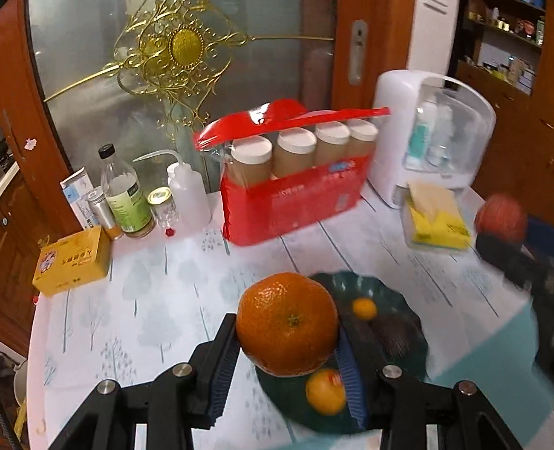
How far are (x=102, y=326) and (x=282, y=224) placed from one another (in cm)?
35.9

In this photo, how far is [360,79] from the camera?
516 mm

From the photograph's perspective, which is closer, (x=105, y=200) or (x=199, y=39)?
(x=199, y=39)

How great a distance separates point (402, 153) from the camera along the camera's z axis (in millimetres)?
433

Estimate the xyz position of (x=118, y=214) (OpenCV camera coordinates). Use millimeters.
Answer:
(-298, -27, 430)

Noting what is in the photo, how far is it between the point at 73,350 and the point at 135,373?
142mm

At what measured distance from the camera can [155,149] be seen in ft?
1.684

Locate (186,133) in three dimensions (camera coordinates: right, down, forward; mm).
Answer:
(-195, -201, 520)

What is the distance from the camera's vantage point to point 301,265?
1.419 feet

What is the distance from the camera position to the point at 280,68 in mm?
485

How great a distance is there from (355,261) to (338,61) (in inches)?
16.53

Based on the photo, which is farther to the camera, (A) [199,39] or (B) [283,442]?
(A) [199,39]

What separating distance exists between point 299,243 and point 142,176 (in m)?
0.332

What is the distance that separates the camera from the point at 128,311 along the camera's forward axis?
0.366 metres

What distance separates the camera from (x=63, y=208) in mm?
451

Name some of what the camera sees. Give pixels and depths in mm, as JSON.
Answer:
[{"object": "table", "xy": [157, 290], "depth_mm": 397}]

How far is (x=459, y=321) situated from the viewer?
340 mm
